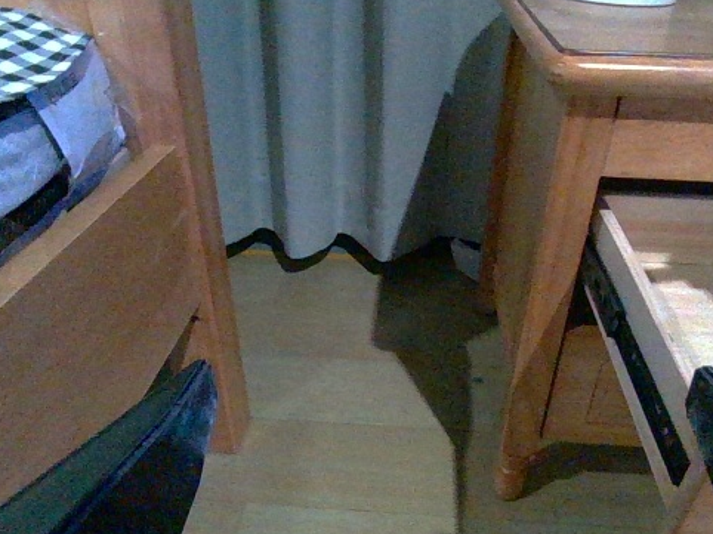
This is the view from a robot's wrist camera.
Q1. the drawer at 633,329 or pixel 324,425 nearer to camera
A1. The drawer at 633,329 is closer.

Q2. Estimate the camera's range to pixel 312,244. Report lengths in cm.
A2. Roughly 105.1 centimeters from the viewpoint.

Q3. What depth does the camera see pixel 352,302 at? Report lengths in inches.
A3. Estimated at 38.8 inches.

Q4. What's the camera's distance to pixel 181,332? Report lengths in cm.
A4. That's 53.5 centimeters.

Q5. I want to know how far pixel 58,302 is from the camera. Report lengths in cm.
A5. It's 34.6 centimeters away.

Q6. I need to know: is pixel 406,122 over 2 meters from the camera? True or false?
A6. false

